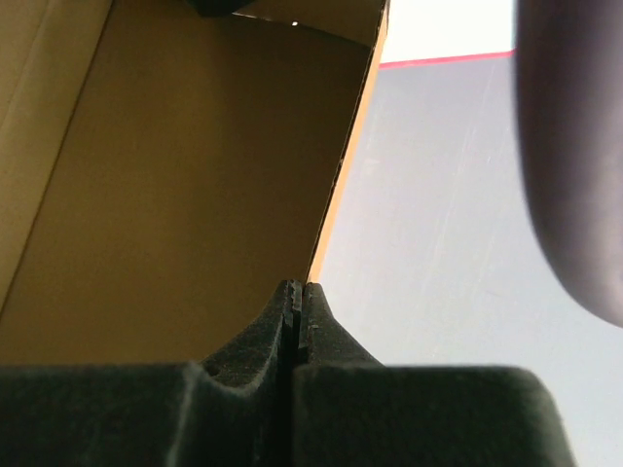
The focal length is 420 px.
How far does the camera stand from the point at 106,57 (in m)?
0.19

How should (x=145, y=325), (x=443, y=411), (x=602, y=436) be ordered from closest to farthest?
1. (x=443, y=411)
2. (x=145, y=325)
3. (x=602, y=436)

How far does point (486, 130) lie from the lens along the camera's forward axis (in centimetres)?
54.4

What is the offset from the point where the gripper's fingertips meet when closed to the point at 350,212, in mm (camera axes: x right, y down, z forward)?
(59, -50, 457)

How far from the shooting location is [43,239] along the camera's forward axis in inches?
7.32

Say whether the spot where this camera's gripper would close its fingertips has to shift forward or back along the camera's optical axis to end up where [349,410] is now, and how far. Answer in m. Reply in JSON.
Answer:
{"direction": "back", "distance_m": 0.118}

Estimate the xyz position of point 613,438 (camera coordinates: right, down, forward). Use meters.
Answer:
(0.403, 0.273, 0.549)

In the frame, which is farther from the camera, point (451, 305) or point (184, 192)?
point (451, 305)

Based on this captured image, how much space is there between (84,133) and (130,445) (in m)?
0.19

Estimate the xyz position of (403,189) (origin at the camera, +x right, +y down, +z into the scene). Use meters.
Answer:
(0.127, -0.061, 0.582)

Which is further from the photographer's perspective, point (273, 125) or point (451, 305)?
point (451, 305)

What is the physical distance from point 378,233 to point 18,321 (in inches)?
18.70

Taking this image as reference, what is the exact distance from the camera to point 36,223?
0.19 metres

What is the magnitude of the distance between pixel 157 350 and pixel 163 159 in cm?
8.4

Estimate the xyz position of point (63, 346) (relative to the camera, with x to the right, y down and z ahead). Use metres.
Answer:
(-0.108, 0.049, 0.183)

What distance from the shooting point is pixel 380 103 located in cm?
56.8

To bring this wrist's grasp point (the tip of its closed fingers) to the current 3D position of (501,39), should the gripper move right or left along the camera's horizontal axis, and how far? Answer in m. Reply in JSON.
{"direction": "right", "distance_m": 0.205}

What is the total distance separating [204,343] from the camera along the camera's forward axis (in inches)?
7.12

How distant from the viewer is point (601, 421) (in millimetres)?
552

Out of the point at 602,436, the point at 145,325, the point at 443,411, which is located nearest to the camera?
the point at 443,411

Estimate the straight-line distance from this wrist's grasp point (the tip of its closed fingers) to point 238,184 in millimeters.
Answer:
63

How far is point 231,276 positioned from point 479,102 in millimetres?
474

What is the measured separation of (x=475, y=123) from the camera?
54.5 centimetres

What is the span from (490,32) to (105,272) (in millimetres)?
434

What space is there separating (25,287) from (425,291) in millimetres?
510

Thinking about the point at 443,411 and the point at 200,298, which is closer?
the point at 443,411

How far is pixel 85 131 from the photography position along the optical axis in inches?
7.46
